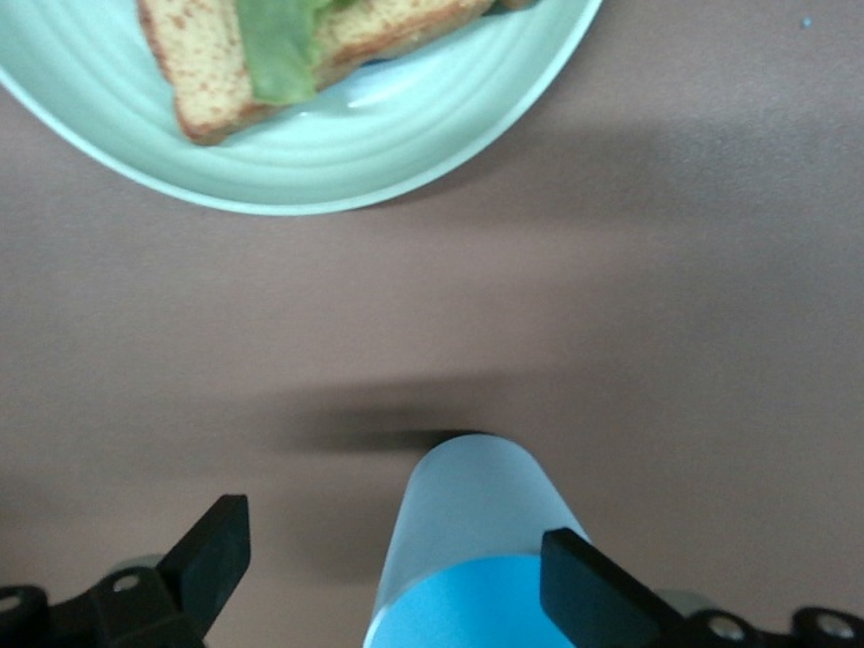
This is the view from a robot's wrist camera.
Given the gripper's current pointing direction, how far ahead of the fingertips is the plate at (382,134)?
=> About 0.016 m
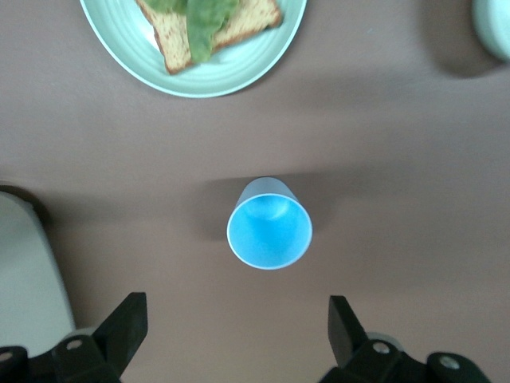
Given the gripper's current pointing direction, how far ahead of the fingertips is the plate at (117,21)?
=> About 0.133 m
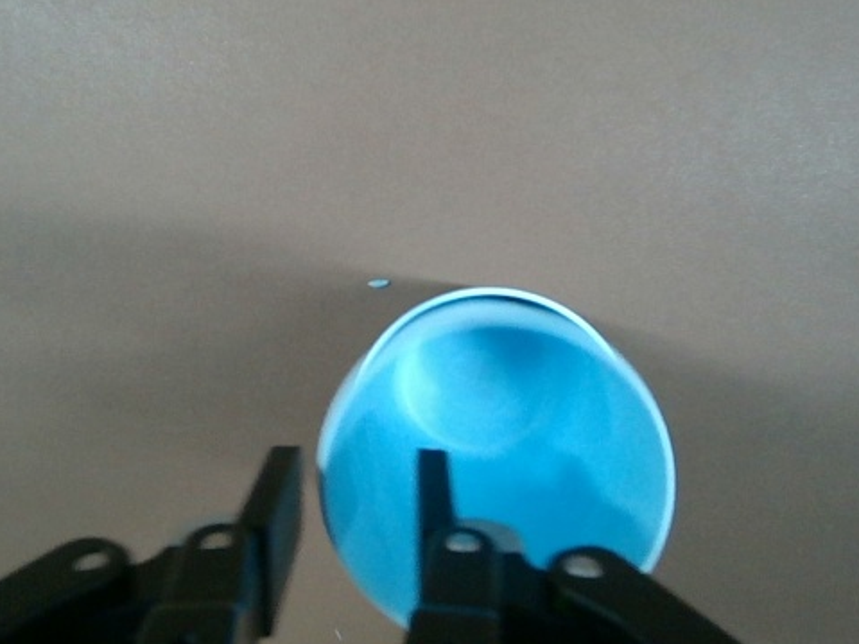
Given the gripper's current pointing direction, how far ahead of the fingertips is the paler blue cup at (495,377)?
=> About 0.089 m
